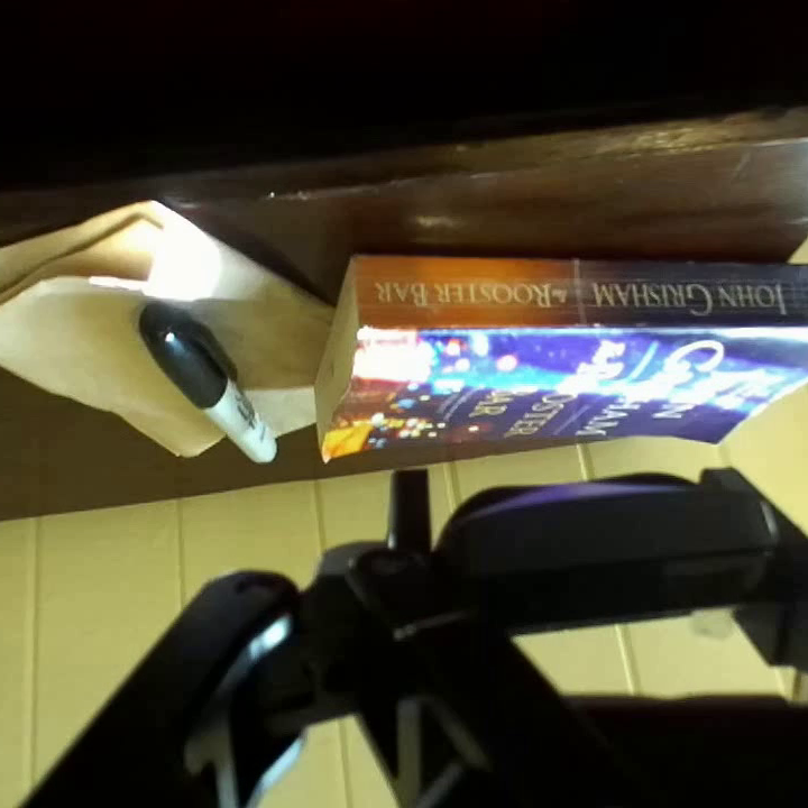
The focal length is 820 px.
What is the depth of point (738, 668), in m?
0.482
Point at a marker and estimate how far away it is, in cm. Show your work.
Position in the image: (209, 376)
Opposite edges: (186, 398), (231, 365)
Span in pixels = √((231 − 186)² + (398 − 365)²) = 56 px
True span ≈ 2.0 cm
Distance = focal length × true span / span in pixels = 820 × 2.0 / 56 = 29.3 cm
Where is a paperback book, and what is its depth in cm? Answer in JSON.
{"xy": [596, 383], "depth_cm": 31.1}
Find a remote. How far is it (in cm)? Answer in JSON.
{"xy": [618, 550], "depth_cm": 13.0}
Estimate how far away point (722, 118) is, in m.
0.238
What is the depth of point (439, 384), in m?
0.287
